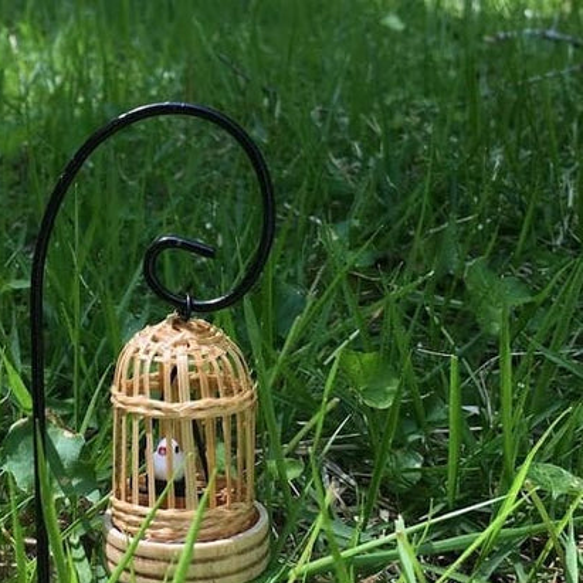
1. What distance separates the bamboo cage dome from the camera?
~40.5cm
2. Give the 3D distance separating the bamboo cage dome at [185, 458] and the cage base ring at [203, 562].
~2.3cm
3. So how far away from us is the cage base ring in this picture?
~40.3cm
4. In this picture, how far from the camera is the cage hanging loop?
~40.9cm
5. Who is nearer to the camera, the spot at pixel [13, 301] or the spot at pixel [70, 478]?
the spot at pixel [70, 478]
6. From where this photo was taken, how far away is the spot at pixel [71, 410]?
~48.7cm
